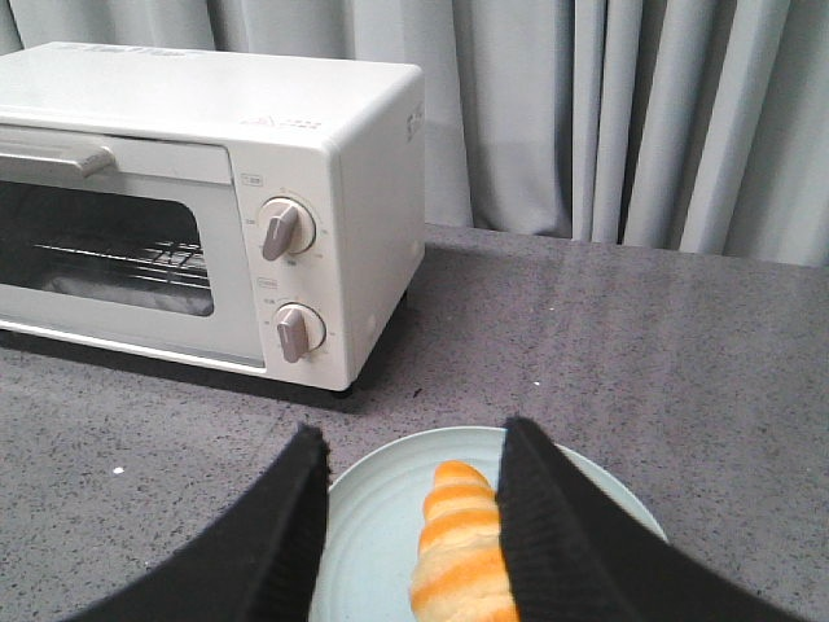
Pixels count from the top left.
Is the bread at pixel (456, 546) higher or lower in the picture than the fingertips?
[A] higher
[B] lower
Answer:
B
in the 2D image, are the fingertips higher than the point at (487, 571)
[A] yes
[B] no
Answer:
A
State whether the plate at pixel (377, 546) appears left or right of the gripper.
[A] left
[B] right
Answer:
A
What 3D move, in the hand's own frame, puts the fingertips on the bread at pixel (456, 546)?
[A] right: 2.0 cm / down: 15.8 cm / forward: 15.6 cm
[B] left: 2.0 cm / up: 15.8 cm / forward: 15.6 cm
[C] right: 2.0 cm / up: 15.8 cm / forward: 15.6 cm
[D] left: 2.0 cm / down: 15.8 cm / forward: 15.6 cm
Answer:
A
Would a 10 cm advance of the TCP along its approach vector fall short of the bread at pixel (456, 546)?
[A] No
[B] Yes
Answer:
B
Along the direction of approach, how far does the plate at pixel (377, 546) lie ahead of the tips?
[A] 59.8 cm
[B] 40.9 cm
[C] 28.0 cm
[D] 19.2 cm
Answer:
D
